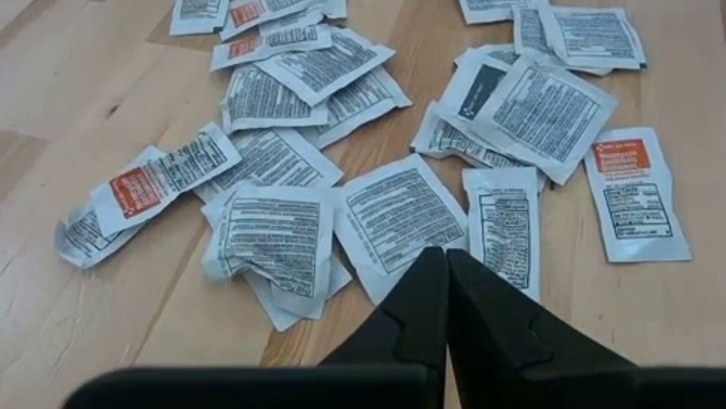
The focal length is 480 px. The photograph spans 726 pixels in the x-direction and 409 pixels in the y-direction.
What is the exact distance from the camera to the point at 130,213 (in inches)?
8.07

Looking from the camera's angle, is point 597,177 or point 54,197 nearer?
point 597,177

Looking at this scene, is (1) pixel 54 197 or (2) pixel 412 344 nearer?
(2) pixel 412 344

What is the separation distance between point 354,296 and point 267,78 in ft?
0.385

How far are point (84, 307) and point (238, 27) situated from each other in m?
0.159

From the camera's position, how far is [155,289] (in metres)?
0.192

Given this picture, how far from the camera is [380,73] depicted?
9.41 inches

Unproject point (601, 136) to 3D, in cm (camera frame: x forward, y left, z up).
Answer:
(20.7, -10.8, 3.1)

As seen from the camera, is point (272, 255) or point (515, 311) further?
point (272, 255)

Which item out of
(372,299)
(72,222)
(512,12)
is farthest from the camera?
(512,12)

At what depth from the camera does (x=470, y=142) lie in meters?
0.208

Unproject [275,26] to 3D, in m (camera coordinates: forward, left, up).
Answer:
(0.264, 0.047, 0.098)

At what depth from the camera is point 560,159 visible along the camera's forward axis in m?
0.198

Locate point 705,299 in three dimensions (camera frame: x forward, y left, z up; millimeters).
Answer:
(169, -127, -35)

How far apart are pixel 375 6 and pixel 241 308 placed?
184 millimetres

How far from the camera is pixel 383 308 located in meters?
0.075

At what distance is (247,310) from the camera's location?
7.25 inches

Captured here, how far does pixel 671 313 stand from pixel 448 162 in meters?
0.103

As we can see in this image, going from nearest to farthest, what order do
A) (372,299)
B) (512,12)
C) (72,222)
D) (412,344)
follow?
(412,344)
(372,299)
(72,222)
(512,12)

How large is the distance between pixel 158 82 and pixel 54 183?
69mm

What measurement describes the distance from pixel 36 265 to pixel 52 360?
0.043 metres

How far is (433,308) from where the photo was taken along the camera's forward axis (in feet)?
0.244

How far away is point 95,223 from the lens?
20.6 cm
